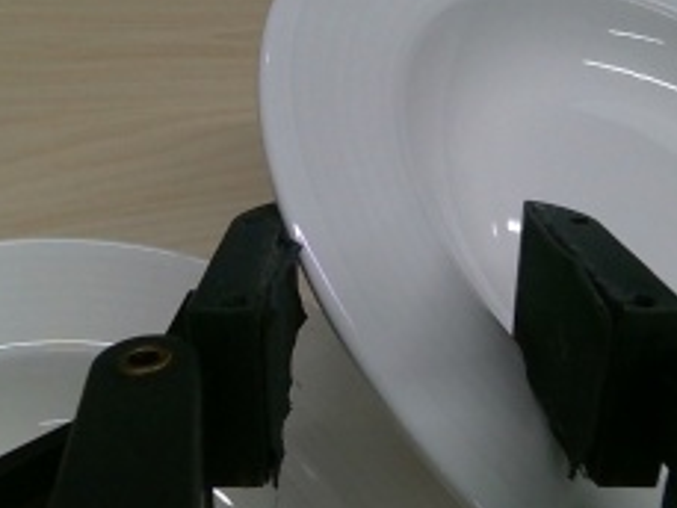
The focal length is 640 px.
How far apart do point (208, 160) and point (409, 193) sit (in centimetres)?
17.3

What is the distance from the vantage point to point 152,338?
0.245 ft

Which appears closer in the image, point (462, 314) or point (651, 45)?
point (462, 314)

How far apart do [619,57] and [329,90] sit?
115mm

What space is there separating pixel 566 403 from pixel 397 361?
23 mm

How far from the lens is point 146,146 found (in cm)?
26.3

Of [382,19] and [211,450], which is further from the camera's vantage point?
[382,19]

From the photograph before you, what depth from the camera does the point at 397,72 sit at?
12.5cm

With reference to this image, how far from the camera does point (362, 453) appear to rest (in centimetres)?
17.6

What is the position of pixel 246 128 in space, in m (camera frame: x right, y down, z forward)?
(-0.040, -0.056, 0.283)

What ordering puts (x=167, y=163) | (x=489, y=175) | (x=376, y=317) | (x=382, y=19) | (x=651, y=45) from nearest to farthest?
1. (x=376, y=317)
2. (x=382, y=19)
3. (x=489, y=175)
4. (x=651, y=45)
5. (x=167, y=163)

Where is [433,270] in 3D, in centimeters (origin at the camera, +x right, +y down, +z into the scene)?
(1.5, 0.2, 10.0)

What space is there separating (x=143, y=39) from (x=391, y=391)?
268mm

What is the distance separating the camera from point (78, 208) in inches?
9.31

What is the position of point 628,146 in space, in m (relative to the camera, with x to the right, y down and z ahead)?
(0.082, -0.031, 0.178)

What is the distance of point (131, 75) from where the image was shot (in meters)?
0.287

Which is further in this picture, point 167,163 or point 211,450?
point 167,163

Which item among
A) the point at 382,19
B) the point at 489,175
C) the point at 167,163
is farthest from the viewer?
the point at 167,163

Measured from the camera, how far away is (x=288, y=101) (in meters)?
0.102

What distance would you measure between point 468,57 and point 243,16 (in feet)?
0.690

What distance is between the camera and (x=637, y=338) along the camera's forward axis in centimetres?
7.2

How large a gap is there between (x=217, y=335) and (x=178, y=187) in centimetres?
18.9

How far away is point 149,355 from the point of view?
0.073 metres
